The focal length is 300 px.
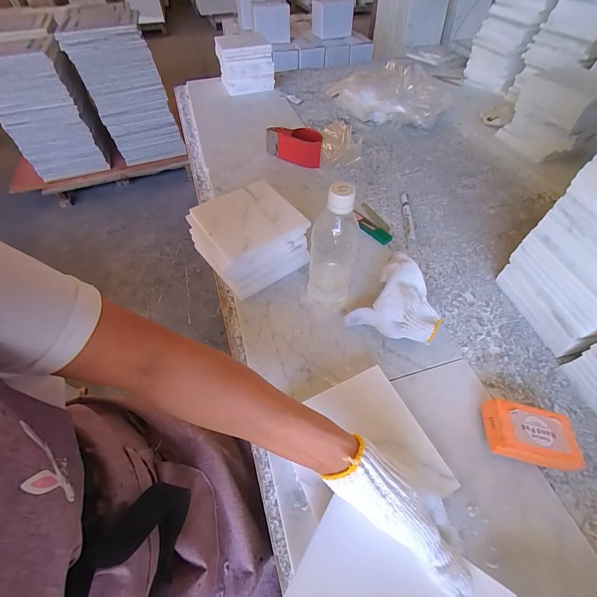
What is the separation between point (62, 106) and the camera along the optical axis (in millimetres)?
1527

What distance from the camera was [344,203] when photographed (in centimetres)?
32.5

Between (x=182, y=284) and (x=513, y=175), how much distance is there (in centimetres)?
139.2

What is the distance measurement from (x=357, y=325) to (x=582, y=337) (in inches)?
11.88

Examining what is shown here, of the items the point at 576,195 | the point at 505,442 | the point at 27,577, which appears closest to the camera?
the point at 27,577

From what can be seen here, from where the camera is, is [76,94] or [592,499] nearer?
[592,499]

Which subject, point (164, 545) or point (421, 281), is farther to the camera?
point (421, 281)

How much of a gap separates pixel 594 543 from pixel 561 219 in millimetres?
381

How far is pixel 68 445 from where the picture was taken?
0.854 ft

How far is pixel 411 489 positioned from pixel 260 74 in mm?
1135

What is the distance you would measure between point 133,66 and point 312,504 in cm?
201.7

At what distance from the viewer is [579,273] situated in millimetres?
389

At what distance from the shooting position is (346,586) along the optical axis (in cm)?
26.0

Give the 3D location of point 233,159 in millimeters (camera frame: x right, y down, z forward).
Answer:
(-169, -360, 761)

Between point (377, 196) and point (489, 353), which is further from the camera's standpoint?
point (377, 196)

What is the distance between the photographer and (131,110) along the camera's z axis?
65.47 inches

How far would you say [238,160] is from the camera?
2.475ft

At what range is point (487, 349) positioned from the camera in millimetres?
456

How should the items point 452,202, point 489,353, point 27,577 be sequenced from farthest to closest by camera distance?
point 452,202, point 489,353, point 27,577

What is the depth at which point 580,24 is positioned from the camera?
0.81m

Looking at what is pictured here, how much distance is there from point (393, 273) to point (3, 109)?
2083 millimetres

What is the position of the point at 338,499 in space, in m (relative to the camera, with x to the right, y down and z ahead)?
(0.038, 0.194, 0.288)

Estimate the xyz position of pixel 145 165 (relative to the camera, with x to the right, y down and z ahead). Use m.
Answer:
(-0.998, -0.864, 1.903)
